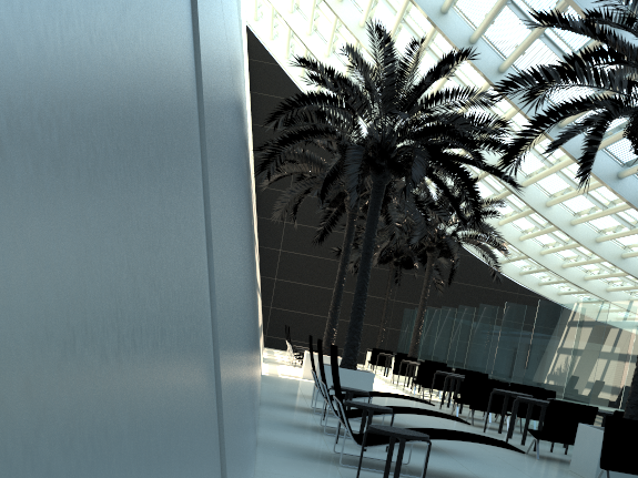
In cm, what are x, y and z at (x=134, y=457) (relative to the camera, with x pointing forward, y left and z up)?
(132, 26, -30)

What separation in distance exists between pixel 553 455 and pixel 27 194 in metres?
14.5

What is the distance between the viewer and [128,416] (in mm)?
1288

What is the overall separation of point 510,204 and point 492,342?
878 cm

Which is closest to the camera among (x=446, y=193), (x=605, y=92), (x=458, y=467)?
(x=458, y=467)

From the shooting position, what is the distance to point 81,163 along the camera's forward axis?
111 centimetres

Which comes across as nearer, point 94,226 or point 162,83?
point 94,226

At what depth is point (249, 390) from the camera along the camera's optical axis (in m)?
7.86

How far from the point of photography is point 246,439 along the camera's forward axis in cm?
631

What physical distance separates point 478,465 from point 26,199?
11108 millimetres

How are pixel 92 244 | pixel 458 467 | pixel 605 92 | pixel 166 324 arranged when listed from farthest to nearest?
pixel 605 92 > pixel 458 467 > pixel 166 324 > pixel 92 244

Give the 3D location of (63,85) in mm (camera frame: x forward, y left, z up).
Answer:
(1050, 260, 151)

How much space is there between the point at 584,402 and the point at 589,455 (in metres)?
5.61

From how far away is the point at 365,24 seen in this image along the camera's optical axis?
30385 mm

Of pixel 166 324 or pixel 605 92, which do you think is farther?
pixel 605 92

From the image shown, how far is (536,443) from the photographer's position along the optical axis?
44.2 ft

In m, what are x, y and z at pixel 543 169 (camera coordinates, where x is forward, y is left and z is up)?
(29.01, -6.47, 1.94)

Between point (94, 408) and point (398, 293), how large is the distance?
41.9 m

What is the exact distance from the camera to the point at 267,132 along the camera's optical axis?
42.9m

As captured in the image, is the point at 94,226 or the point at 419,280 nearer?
the point at 94,226

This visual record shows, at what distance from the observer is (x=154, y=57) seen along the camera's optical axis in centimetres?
206

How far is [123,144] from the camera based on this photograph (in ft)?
4.85

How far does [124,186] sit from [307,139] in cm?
1731
